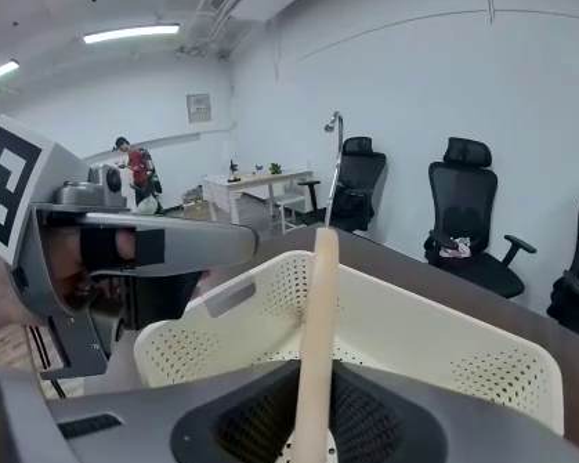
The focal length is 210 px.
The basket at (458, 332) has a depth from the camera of six inches.
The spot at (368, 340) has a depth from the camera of ten inches.
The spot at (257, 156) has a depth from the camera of one hundred forty-six inches.
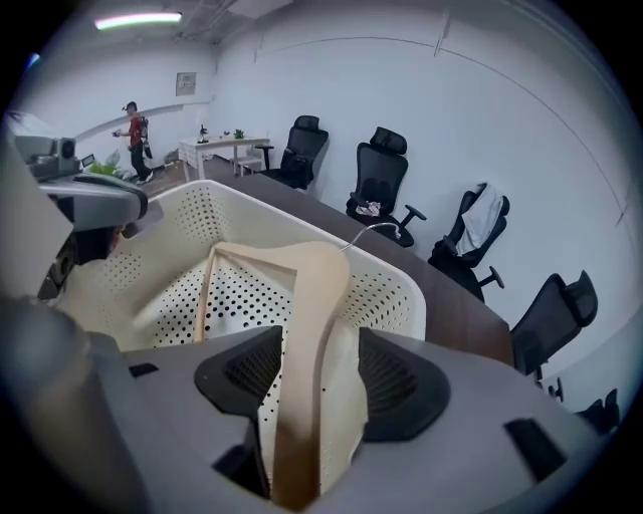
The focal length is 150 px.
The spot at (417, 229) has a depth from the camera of fifty-six inches.
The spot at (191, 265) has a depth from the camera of nine inches.
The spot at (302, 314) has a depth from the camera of four inches.
